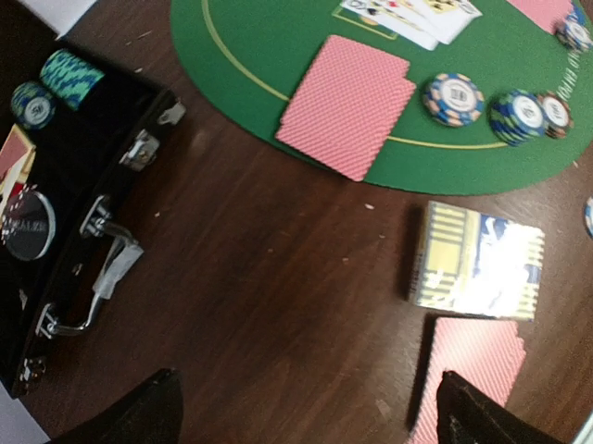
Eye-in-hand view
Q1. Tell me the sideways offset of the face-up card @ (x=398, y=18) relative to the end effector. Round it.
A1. 3 inches right

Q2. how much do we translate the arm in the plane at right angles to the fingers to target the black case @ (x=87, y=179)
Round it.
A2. 6 inches left, then 2 inches up

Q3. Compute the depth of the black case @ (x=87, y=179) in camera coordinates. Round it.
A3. 7 inches

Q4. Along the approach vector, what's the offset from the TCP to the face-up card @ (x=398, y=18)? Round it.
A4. 8 inches

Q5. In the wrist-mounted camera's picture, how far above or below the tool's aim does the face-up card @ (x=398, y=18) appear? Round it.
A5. 6 inches up

